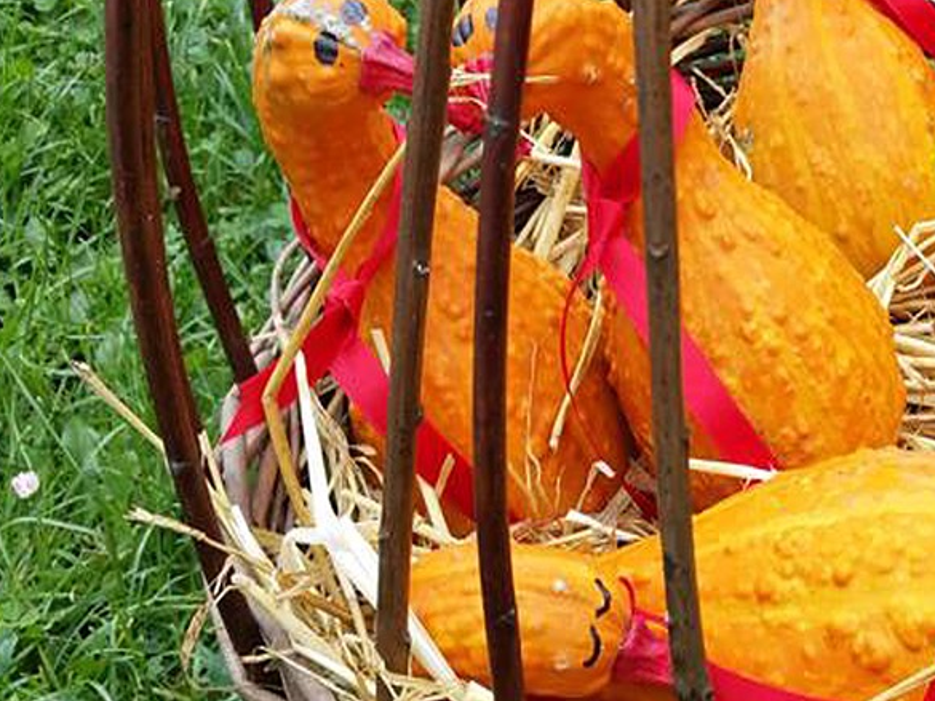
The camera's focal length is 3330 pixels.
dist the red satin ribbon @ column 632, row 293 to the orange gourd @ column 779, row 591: 6 in.
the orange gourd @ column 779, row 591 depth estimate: 43 in.
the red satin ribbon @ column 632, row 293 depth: 47 in.
